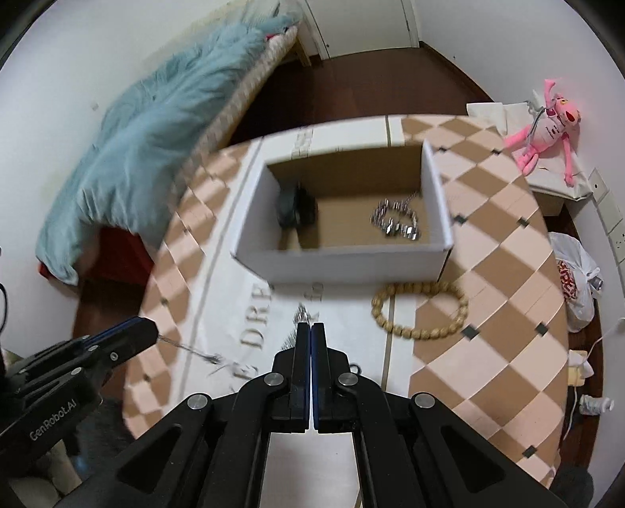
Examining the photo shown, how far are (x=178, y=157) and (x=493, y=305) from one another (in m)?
0.601

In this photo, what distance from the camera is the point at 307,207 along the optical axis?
0.273 m

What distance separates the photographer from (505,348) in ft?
0.512

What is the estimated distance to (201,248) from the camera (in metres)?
0.331

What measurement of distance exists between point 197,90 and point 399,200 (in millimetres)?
633

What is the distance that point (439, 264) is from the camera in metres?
0.174

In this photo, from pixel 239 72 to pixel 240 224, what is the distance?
2.638 ft

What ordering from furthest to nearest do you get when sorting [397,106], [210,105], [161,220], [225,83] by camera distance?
[397,106] → [225,83] → [210,105] → [161,220]

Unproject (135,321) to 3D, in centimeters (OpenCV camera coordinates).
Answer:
(-10.8, 4.0, 11.8)

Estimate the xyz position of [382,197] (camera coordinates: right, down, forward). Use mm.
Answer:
(80, -65, 270)

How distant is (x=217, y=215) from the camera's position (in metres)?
0.354

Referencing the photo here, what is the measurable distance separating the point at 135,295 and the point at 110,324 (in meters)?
0.279

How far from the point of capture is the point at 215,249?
321 mm

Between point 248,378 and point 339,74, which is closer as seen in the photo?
point 248,378

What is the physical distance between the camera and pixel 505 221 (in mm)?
207

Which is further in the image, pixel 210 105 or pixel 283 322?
pixel 210 105

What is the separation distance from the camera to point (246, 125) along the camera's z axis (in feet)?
4.692

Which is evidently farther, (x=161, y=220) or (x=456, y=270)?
(x=161, y=220)

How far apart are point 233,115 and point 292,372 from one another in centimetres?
77.7

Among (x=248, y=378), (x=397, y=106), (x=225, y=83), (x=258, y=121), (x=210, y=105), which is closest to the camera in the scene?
(x=248, y=378)

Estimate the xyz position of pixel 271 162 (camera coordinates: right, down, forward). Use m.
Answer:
(-0.045, -0.102, 0.257)

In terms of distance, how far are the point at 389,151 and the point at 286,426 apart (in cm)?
23.8

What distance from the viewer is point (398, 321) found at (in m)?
0.204
